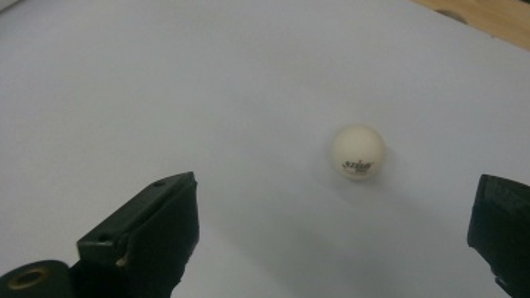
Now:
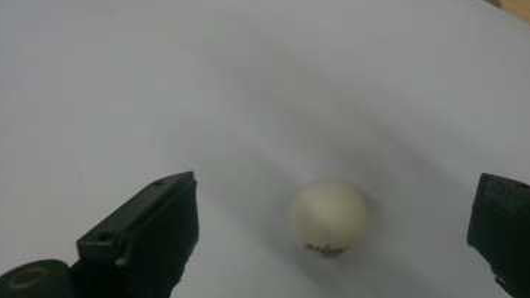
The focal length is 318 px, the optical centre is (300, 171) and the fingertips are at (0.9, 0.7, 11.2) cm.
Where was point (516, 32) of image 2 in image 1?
[479, 39]
